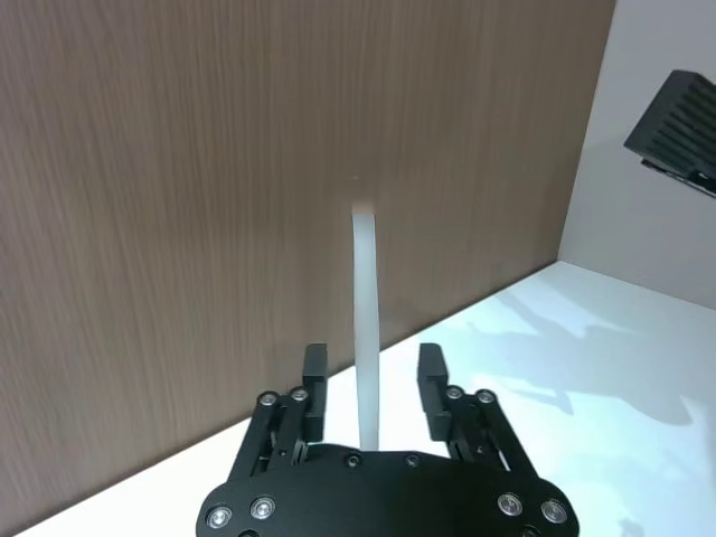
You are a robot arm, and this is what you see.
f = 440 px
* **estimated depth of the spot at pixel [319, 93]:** 32.6 cm
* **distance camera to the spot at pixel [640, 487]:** 34.2 cm
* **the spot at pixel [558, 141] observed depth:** 61.2 cm
